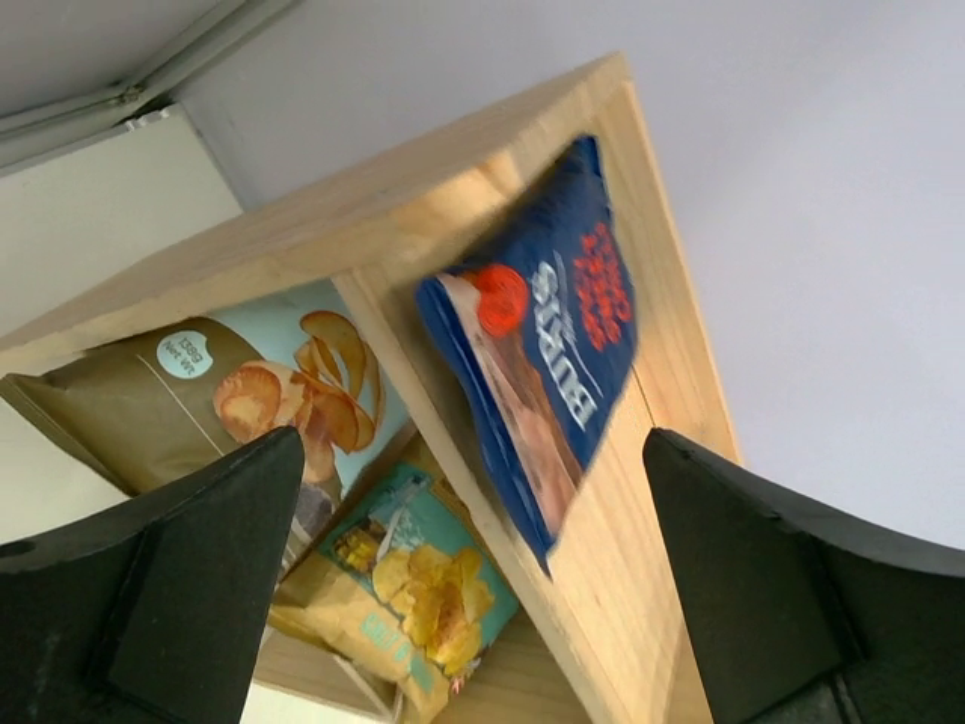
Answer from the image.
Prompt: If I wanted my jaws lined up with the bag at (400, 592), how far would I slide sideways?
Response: Left 5.6cm

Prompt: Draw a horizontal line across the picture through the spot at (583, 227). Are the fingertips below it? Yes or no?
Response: Yes

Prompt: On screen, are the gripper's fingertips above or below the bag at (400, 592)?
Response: Above

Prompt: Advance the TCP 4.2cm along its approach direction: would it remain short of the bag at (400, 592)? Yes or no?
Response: Yes

